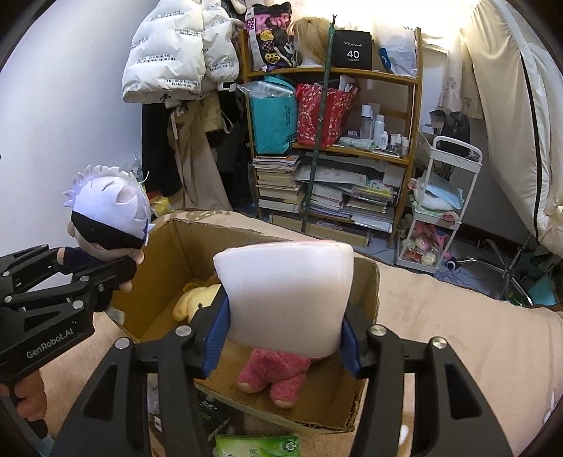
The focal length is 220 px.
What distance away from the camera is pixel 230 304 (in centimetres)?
10.2

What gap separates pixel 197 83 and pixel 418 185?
858mm

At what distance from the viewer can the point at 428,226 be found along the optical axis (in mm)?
900

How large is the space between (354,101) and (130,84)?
847 millimetres

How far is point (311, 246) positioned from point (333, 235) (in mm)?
954

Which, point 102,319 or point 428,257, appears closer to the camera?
point 102,319

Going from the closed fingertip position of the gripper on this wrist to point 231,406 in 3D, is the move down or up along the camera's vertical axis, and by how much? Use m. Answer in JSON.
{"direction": "down", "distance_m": 0.143}

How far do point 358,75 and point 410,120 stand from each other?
1.076 feet

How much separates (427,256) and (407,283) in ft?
2.134

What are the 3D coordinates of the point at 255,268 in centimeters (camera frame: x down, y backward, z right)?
(1.6, -9.7, -1.1)

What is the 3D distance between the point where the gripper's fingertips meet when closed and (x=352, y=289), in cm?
10.3

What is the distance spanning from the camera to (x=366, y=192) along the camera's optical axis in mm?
862

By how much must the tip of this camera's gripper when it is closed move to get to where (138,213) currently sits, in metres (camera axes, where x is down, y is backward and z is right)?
(-0.050, -0.001, -0.102)

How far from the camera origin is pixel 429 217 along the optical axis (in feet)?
2.074

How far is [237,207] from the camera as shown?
46.02 inches

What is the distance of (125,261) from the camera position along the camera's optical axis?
5.02 inches

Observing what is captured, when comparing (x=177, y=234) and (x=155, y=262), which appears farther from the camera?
(x=177, y=234)

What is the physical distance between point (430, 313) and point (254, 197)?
964 millimetres

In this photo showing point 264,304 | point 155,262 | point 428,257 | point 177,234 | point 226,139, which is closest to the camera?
point 264,304

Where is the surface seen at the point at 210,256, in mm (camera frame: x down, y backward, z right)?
(28, -257, -86)

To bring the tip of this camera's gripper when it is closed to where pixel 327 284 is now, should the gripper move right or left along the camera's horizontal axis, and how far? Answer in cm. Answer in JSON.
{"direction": "right", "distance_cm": 1.8}

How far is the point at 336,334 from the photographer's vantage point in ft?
0.284

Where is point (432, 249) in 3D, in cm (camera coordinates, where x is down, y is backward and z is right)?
(6.9, -77.8, 66.4)

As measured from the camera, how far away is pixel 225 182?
1.096 m

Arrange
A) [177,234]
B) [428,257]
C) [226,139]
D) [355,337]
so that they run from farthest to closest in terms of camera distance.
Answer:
[226,139], [428,257], [177,234], [355,337]

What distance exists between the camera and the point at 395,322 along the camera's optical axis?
9.40 inches

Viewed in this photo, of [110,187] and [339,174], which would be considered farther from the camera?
[339,174]
